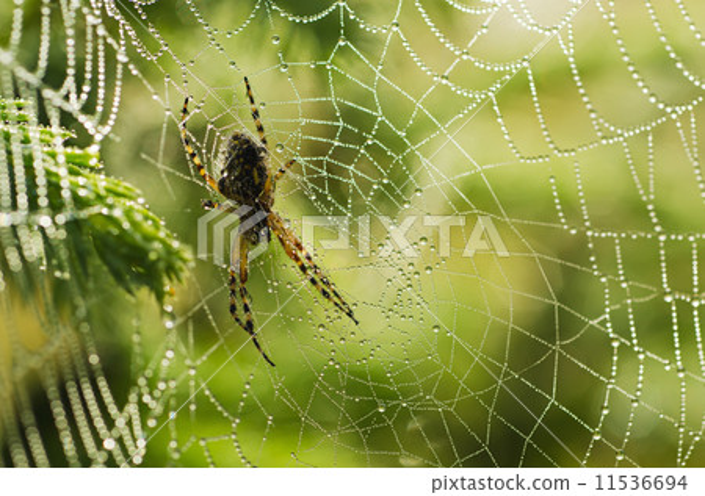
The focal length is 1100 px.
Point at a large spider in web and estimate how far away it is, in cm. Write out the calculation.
Location: (260, 201)
Edges: (188, 97), (273, 363)
Size in the image = sqrt((273 - 188)^2 + (363 - 97)^2) = 279 px
True size: about 3.5 cm
Distance from the camera = focal length * true size / size in the image = 1100 * 3.5 / 279 = 13.8 cm
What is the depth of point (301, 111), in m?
0.152
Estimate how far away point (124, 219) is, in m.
0.083
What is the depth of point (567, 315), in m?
0.184
